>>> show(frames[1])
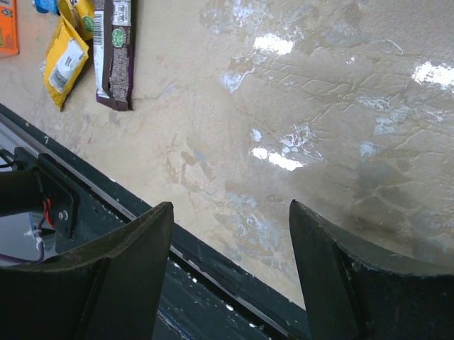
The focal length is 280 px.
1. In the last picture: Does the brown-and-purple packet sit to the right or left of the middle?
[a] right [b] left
[b]
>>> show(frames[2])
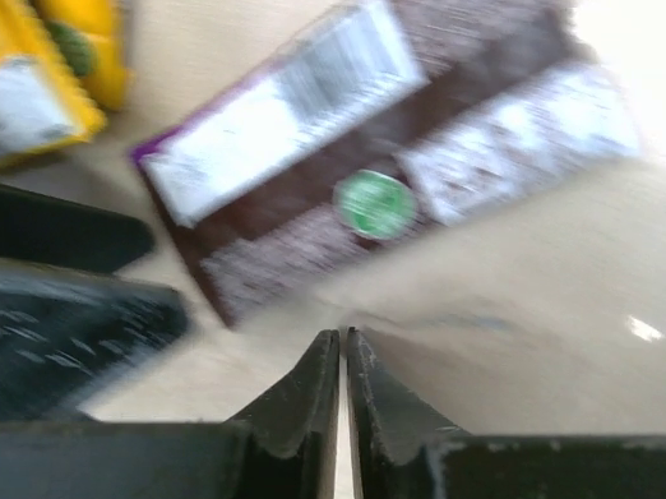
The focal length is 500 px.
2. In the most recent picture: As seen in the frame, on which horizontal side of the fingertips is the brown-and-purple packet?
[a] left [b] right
[b]
